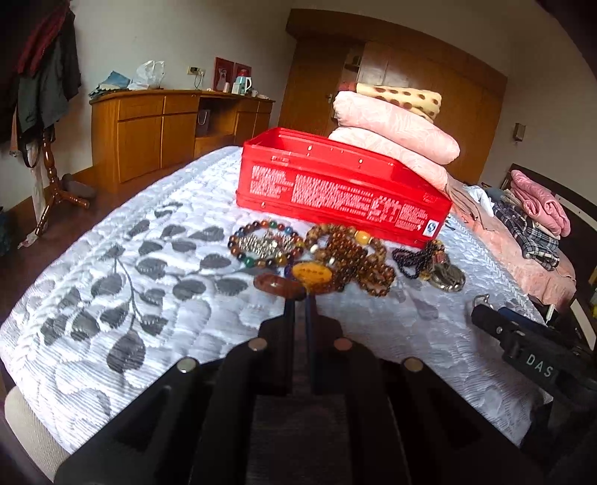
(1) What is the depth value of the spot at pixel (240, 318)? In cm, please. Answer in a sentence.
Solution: The estimated depth of the spot at pixel (240, 318) from the camera is 12.4 centimetres.
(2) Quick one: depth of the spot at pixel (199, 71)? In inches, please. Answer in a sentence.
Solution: The spot at pixel (199, 71) appears at a camera distance of 66.9 inches.
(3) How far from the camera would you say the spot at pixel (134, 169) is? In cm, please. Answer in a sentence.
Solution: The distance between the lens and the spot at pixel (134, 169) is 119.0 centimetres.
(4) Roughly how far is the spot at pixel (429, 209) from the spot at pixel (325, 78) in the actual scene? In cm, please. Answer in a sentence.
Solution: The actual distance between the spot at pixel (429, 209) and the spot at pixel (325, 78) is close to 414.3 centimetres.
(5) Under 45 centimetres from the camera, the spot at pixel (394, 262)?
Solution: yes
